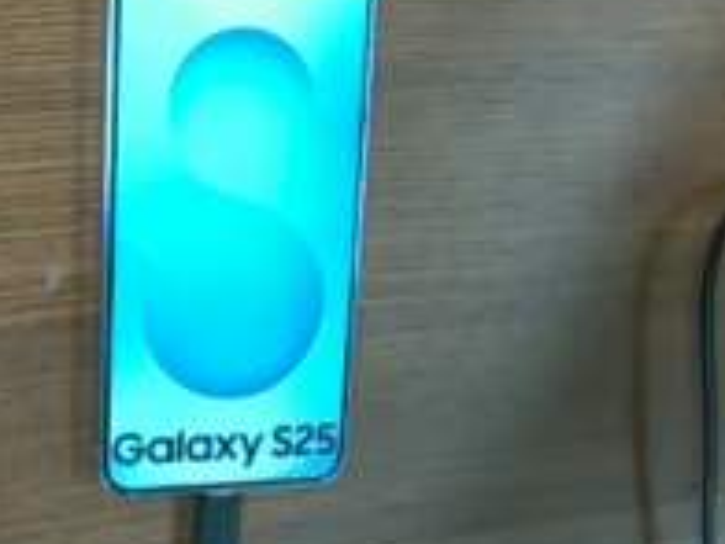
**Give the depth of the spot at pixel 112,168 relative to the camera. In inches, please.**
The depth is 11.7 inches.

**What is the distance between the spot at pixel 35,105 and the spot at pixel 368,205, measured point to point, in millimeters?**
96 millimeters

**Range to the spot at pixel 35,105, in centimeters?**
Approximately 29.1 centimeters.

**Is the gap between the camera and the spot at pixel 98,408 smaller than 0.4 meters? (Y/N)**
Y.

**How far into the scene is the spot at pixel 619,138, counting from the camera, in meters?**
It's roughly 0.375 meters from the lens.

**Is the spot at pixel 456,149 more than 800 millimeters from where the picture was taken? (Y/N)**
N.

